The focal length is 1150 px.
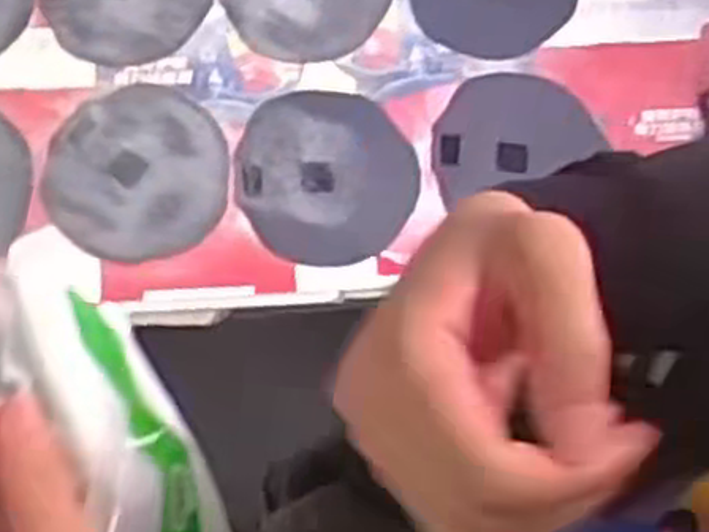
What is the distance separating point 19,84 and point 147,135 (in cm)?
12.0

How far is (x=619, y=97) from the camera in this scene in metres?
1.03

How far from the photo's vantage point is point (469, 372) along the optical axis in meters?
0.34

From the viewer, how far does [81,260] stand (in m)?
0.90

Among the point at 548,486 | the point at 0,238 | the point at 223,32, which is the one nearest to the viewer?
the point at 548,486

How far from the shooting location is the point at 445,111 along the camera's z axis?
994 mm

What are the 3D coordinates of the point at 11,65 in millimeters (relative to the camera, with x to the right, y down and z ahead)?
(-289, -169, 943)

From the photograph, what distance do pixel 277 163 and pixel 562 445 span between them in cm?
63.6

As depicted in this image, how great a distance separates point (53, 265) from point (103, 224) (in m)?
0.06

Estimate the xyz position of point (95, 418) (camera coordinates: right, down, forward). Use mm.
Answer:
(-97, 57, 426)

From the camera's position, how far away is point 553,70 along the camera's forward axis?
1028mm

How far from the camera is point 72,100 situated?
946 mm

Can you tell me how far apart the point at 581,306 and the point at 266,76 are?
67.3cm

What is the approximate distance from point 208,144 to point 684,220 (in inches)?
20.98

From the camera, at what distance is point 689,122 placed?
1031mm

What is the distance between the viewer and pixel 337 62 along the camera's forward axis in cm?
99.1

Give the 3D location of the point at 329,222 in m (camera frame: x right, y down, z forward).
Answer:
(-0.020, -0.036, 0.938)

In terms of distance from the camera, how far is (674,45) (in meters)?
1.05

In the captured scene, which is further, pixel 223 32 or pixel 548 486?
pixel 223 32

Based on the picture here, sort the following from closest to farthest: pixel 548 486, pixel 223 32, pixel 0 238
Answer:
pixel 548 486 → pixel 0 238 → pixel 223 32

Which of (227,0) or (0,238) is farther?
(227,0)

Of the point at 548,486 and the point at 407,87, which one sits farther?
the point at 407,87

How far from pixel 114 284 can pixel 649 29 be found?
20.94 inches
